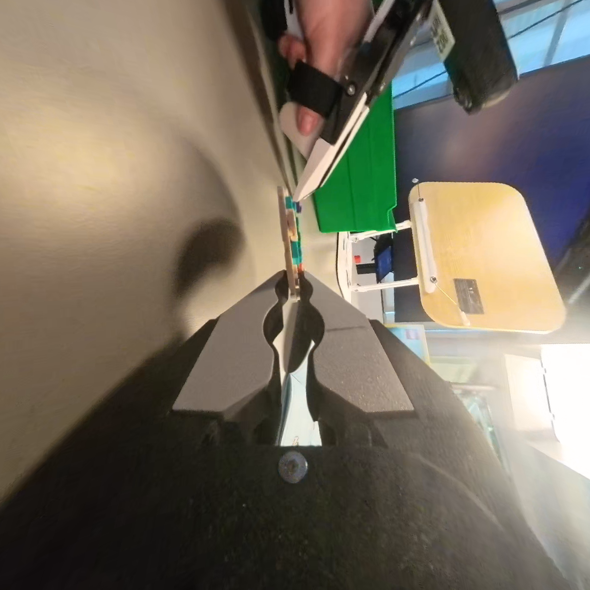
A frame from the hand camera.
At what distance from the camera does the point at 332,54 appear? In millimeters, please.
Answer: About 180 millimeters.
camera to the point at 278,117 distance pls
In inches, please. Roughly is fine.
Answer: Looks like 9 inches.
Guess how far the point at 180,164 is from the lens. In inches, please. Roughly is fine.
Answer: Estimated at 4 inches.
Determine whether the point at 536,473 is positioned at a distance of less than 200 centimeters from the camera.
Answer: No
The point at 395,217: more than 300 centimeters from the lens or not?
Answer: No
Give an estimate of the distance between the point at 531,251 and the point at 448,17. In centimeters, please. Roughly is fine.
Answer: They're about 48 centimeters apart.
